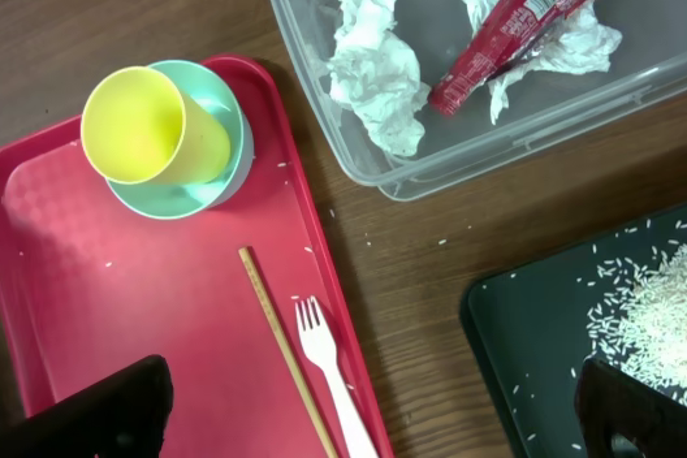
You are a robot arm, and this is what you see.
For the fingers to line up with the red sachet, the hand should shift 0.091 meters right.
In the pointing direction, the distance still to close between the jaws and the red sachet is 0.245 meters.
